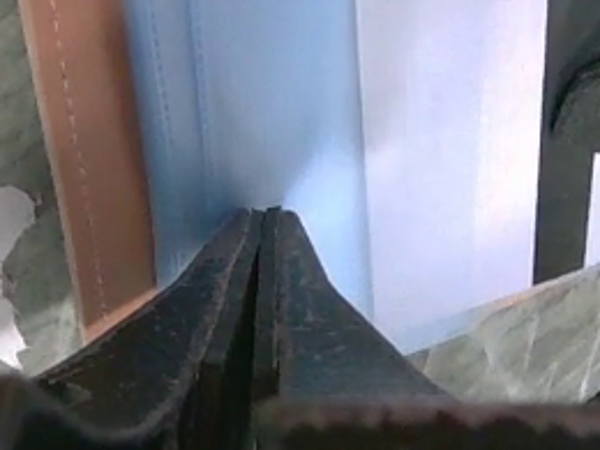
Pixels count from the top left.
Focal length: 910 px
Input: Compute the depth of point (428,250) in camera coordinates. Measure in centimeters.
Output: Somewhere near 17.2 cm.
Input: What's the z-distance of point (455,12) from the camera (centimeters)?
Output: Roughly 14.8 cm.
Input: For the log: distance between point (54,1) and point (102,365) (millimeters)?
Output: Straight line: 60 mm.
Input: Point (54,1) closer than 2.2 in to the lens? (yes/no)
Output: no
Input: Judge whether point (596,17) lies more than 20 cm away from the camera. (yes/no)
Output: no
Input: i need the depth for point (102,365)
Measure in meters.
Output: About 0.084 m.
